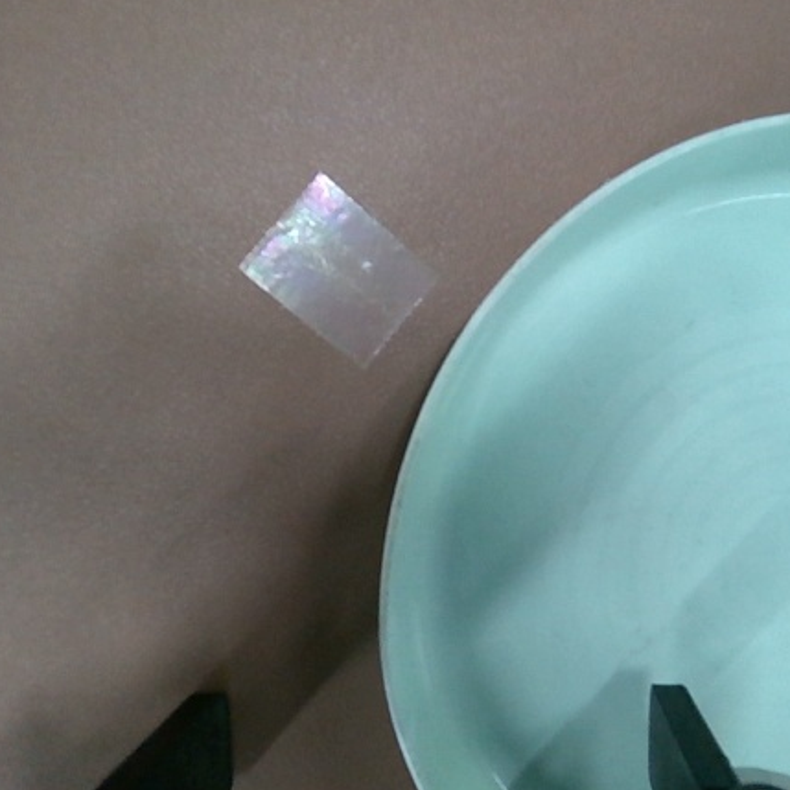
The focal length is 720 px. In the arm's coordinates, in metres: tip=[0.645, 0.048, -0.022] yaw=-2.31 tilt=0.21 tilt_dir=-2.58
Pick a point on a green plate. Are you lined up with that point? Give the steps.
Green plate: pixel (739, 448)
Going straight down, the gripper lands at: (439, 703)
Offset right in the image ≈ 0.067 m
Offset up in the image ≈ 0.058 m
Image right, in the arm's axes = (cos(yaw), sin(yaw)) = (cos(-2.31), sin(-2.31)) = (-0.674, -0.739)
Image up, in the arm's axes = (-sin(yaw), cos(yaw)) = (0.739, -0.674)
Move = offset right × image right + offset up × image up = 0.067 × (-0.674, -0.739) + 0.058 × (0.739, -0.674) = (-0.002, -0.089) m
New position = tip + move = (0.645, 0.048) + (-0.002, -0.089) = (0.643, -0.041) m
Distance to move = √((-0.002)² + (-0.089)²) = 0.089 m
Lined up (within 0.02 m)? 0.089 ≥ 0.02, so no
